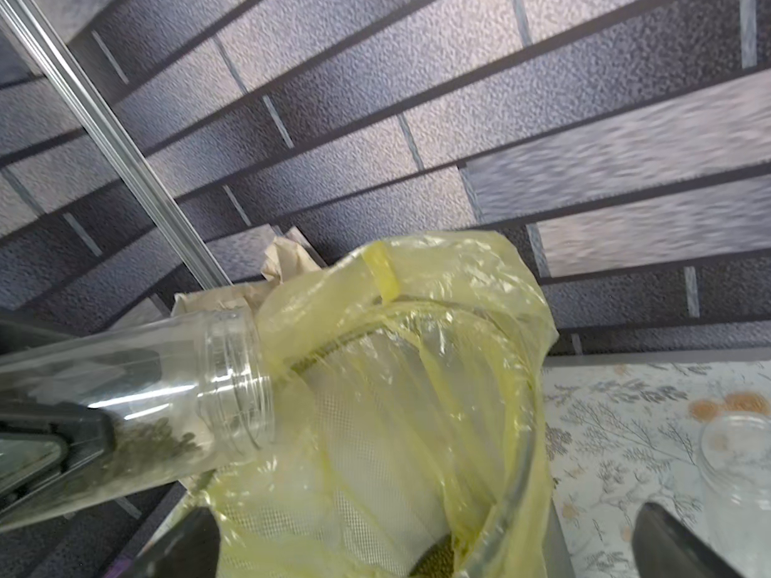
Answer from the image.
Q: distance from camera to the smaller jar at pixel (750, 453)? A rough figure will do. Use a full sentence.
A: In this image, the depth of the smaller jar at pixel (750, 453) is roughly 26 cm.
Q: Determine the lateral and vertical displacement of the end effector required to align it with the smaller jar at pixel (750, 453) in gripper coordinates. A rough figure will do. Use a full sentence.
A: The sideways and vertical offset from the gripper's axis to the smaller jar at pixel (750, 453) is 20 cm right and 11 cm down.
